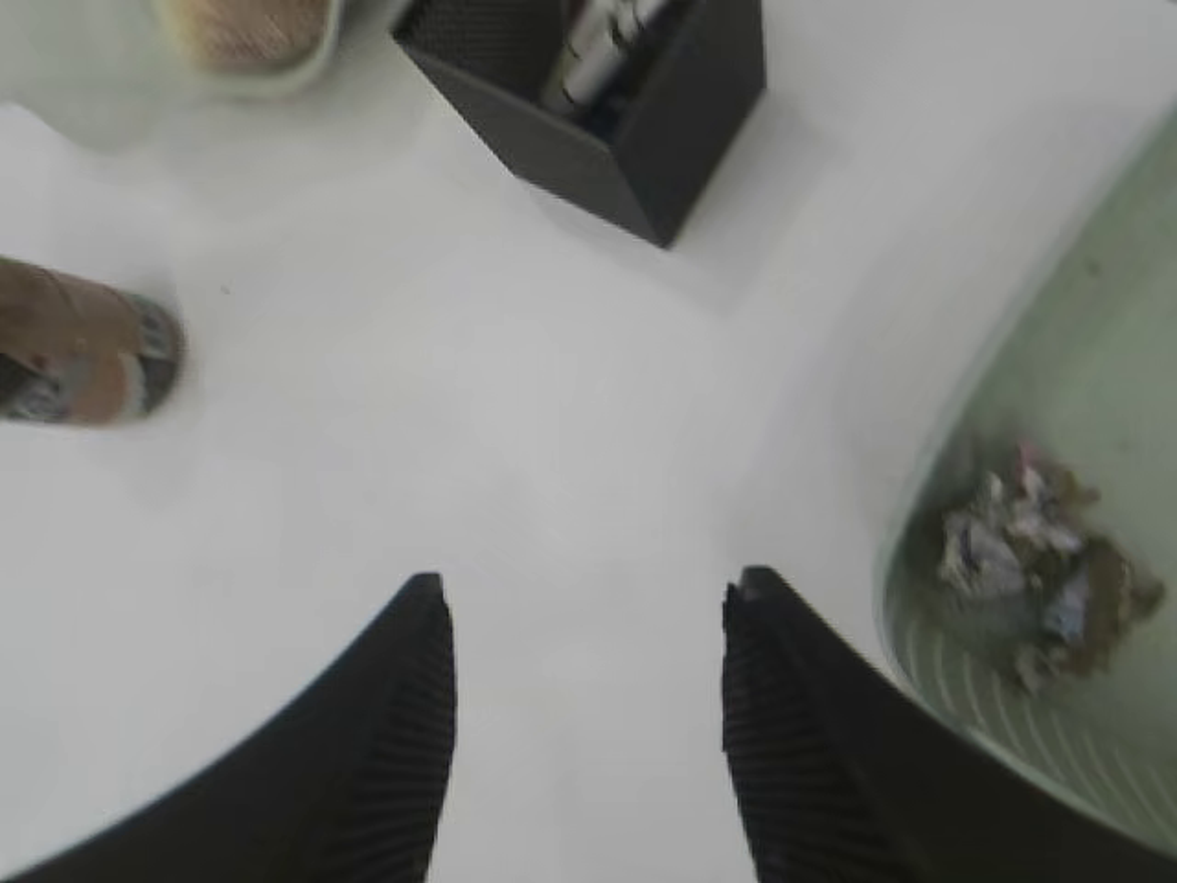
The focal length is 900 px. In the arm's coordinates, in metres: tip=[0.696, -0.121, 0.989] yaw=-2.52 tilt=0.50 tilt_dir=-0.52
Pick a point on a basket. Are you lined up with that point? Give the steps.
Basket: at (1028, 458)
Spot straight below the gripper: (698, 492)
Offset right in the image ≈ 0.100 m
Offset up in the image ≈ 0.013 m
Image right, in the arm's axes = (cos(yaw), sin(yaw)) = (cos(-2.52), sin(-2.52)) = (-0.813, -0.582)
Image up, in the arm's axes = (-sin(yaw), cos(yaw)) = (0.582, -0.813)
Move = offset right × image right + offset up × image up = 0.100 × (-0.813, -0.582) + 0.013 × (0.582, -0.813) = (-0.074, -0.069) m
Target = tip + move = (0.696, -0.121) + (-0.074, -0.069) = (0.622, -0.190) m
Distance to move = √((-0.074)² + (-0.069)²) = 0.101 m
Lined up (within 0.02 m)? 0.101 ≥ 0.02, so no
